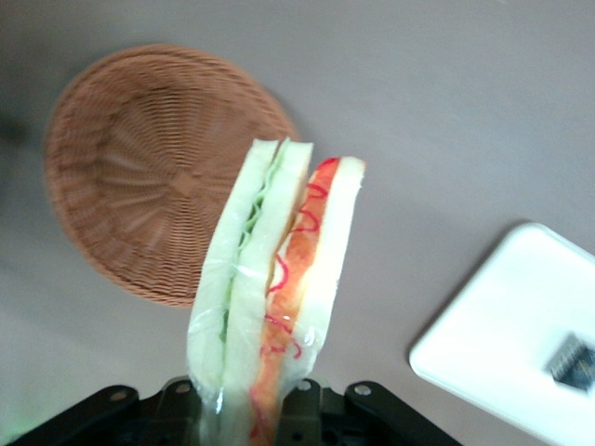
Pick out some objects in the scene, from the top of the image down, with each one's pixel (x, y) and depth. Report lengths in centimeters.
- brown wicker basket: [146, 149], 42.2 cm
- white plastic tray: [493, 347], 51.6 cm
- small black electronic part: [573, 365], 50.7 cm

